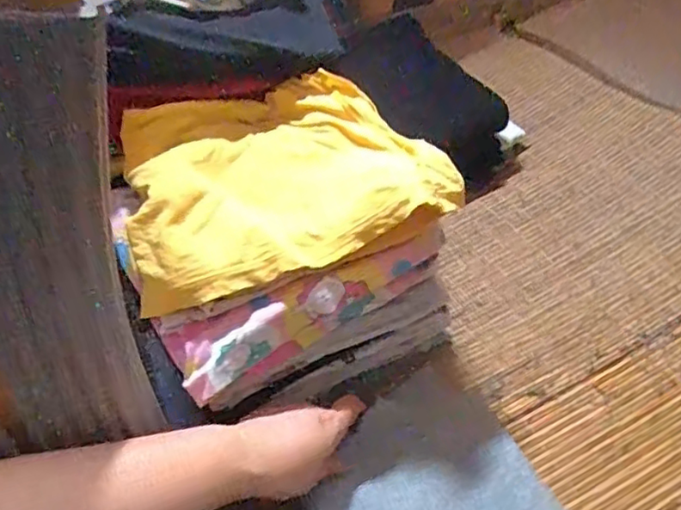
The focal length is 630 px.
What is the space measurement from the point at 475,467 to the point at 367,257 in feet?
0.646

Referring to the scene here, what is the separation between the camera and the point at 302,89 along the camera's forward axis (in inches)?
22.35

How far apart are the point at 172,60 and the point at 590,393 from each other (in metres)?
0.483

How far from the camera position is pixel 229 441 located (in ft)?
1.372

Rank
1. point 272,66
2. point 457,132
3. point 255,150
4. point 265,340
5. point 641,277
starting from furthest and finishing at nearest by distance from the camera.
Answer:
point 457,132 > point 641,277 > point 272,66 > point 255,150 > point 265,340

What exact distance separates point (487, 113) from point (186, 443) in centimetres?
55.2

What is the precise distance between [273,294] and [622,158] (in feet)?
1.767

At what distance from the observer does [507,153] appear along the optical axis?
807 millimetres

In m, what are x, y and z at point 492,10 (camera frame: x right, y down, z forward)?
(0.242, -0.389, 1.004)

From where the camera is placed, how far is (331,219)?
487 millimetres

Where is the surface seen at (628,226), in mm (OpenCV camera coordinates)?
(330, -32, 721)

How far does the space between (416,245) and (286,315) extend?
121 mm

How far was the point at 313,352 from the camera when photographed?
493 millimetres

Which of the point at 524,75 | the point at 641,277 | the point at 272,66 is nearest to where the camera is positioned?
the point at 272,66

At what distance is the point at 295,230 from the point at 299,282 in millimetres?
40

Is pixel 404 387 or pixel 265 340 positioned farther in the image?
pixel 404 387

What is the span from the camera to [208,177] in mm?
517

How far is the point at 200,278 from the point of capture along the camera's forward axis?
0.451 meters

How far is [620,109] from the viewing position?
0.860m

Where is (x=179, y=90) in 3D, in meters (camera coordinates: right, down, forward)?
(-0.139, -0.141, 0.544)

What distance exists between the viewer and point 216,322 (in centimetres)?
45.5

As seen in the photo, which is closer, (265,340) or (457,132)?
(265,340)
